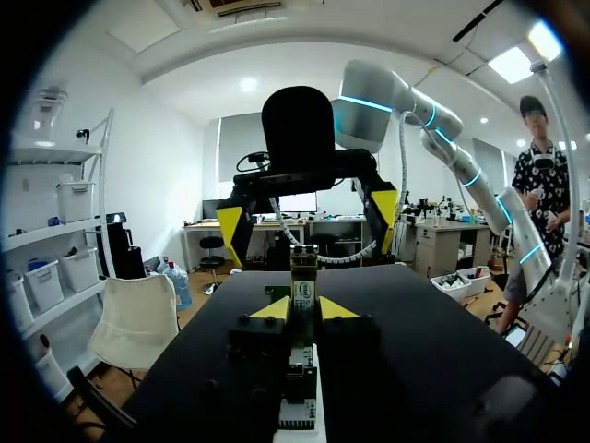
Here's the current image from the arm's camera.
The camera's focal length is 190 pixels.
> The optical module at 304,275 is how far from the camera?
0.10 m
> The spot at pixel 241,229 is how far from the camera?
0.13 m
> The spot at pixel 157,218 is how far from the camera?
1.95 m
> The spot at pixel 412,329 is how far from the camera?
0.32 m
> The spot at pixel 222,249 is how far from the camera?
3.05 m
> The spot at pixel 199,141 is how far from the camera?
2.84 m
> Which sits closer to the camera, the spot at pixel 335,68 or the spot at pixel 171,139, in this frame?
The spot at pixel 335,68
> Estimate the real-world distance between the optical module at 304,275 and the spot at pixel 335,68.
2.50 m
